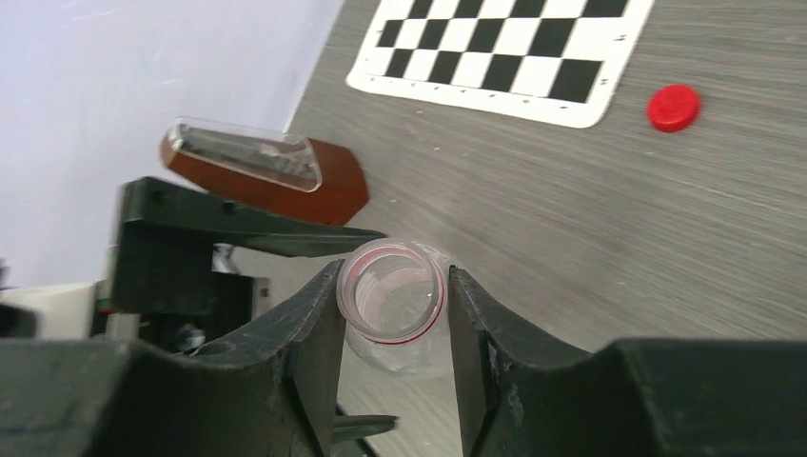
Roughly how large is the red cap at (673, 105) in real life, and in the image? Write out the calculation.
Physical size ≈ 3.3 cm
Edge pixels: (673, 85), (673, 131)
Apparent size = 131 − 85 = 46 px
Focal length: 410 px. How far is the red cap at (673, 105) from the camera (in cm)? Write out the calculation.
Depth = focal length × physical size ÷ apparent size = 410 × 3.3 ÷ 46 = 29.4 cm
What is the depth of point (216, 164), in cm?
37.3
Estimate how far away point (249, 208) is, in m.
0.212
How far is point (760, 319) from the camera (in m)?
0.239
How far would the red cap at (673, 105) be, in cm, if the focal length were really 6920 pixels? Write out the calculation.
Depth = focal length × physical size ÷ apparent size = 6920 × 3.3 ÷ 46 = 496.4 cm
